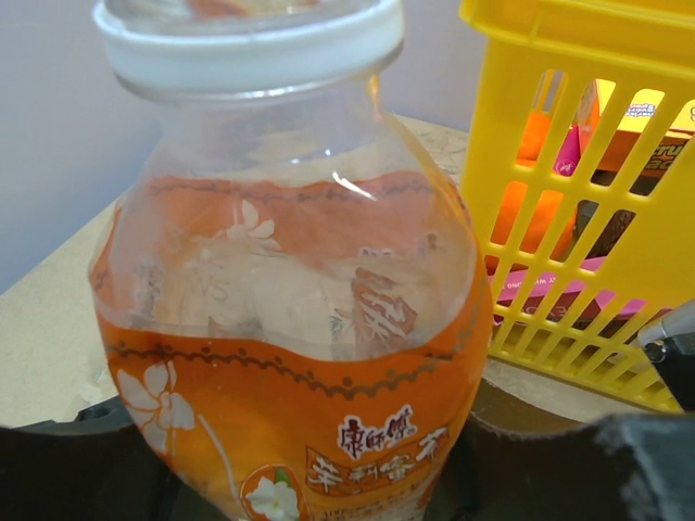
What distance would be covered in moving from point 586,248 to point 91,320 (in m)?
0.32

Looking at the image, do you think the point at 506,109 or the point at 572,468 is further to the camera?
the point at 506,109

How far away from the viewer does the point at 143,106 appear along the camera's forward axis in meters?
0.43

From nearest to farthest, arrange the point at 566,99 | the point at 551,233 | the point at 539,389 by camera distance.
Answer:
1. the point at 566,99
2. the point at 551,233
3. the point at 539,389

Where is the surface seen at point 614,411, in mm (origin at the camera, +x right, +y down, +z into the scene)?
(176, 100, 284)

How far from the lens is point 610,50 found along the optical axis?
0.12 metres

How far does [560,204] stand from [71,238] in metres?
0.37

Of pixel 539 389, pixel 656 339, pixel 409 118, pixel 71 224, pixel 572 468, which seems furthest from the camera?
pixel 409 118

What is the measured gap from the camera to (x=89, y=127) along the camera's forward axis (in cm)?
37.5

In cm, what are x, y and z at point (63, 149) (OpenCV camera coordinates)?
(-24.8, -9.8, 35.7)

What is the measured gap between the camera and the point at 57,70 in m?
0.33

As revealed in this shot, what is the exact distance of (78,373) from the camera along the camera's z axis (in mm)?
276

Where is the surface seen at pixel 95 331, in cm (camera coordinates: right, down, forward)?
(-18.4, 4.8, 29.7)

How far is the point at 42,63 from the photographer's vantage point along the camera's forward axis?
12.70 inches

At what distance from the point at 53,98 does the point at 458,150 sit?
0.39 meters

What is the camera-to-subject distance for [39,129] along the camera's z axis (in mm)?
334

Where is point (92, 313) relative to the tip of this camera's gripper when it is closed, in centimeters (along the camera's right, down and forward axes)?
(-18.4, 1.2, 15.9)

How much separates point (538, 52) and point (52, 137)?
37.6cm

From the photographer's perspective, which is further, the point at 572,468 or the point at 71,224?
the point at 71,224

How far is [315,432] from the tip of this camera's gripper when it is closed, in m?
0.11

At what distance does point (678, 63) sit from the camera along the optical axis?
0.12m

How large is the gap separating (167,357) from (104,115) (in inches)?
16.87

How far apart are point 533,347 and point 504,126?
0.16 meters

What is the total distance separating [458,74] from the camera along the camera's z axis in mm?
476

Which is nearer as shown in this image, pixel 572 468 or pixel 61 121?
pixel 572 468

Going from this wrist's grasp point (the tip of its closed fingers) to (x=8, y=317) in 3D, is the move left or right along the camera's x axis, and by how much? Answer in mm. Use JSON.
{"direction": "left", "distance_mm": 240}

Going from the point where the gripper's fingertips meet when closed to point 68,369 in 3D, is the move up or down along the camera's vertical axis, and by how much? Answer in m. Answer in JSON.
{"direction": "down", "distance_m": 0.045}
